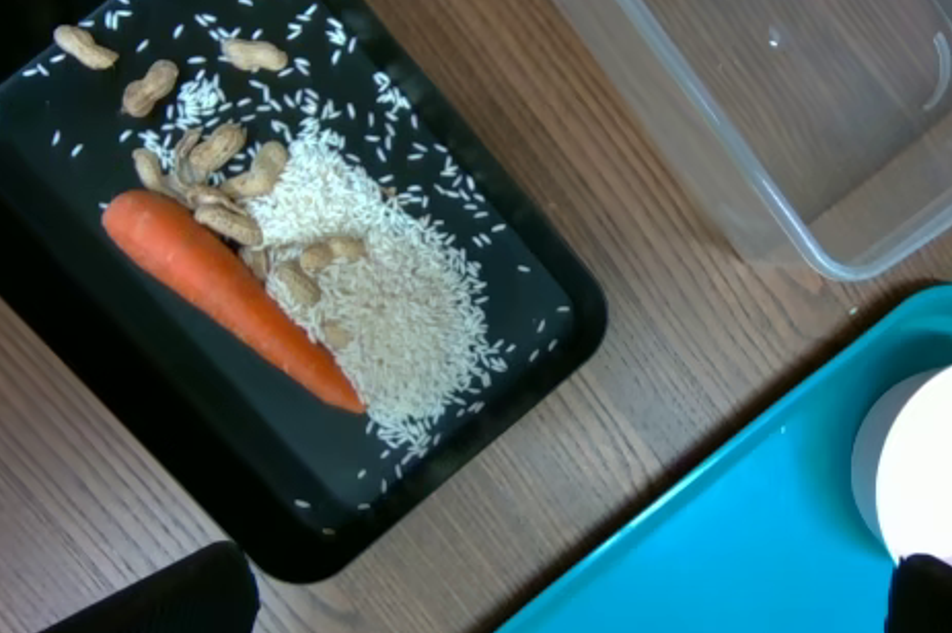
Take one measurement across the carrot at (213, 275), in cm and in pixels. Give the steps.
Real size: about 11.6 cm
Opposite edges: (115, 202), (342, 372)
Size in the image = sqrt((342 - 115)^2 + (372 - 202)^2) = 284 px
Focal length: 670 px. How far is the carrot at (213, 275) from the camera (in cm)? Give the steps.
Depth = focal length * real size / size in the image = 670 * 11.6 / 284 = 27.4 cm
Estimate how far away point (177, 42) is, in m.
0.298
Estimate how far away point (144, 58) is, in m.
0.297
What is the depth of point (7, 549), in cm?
30.5
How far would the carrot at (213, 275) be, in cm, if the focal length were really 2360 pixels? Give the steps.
Depth = focal length * real size / size in the image = 2360 * 11.6 / 284 = 96.4 cm
